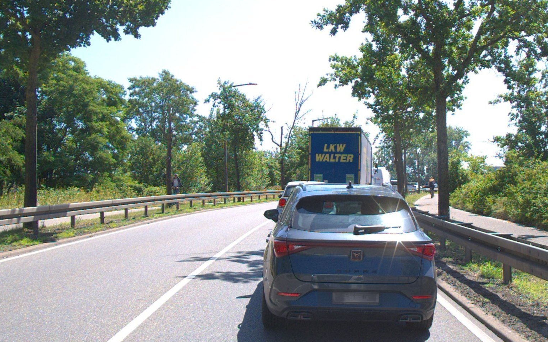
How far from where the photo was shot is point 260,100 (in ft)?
131

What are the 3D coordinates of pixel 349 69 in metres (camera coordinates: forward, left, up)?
(28.02, -3.67, 4.72)

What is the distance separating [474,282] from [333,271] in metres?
3.68

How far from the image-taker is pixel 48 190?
3855cm

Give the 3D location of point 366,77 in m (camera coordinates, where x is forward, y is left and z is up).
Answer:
(24.94, -4.04, 3.86)

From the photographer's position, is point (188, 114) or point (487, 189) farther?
point (188, 114)

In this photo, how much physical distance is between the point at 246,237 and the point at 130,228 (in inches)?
172

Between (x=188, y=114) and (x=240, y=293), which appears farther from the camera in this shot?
(x=188, y=114)

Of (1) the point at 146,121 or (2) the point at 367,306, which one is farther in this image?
(1) the point at 146,121

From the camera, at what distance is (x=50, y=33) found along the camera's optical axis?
605 inches

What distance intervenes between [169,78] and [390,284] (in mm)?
61298

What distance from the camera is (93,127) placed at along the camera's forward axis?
4168 centimetres

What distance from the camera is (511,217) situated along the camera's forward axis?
1852 centimetres

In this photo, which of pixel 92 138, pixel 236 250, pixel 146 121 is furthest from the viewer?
pixel 146 121

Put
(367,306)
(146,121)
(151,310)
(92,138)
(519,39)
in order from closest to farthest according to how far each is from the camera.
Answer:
(367,306), (151,310), (519,39), (92,138), (146,121)

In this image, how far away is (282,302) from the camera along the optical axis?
4858 millimetres

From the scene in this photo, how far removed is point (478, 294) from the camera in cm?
706

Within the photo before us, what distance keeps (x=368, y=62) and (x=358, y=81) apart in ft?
5.82

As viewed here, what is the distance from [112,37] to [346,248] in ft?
42.8

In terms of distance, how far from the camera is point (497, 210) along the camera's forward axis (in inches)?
788

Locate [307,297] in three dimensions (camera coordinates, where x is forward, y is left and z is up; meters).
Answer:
(4.84, -0.28, -1.02)

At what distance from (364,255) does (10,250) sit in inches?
356

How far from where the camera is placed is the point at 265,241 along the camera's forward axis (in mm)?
14237
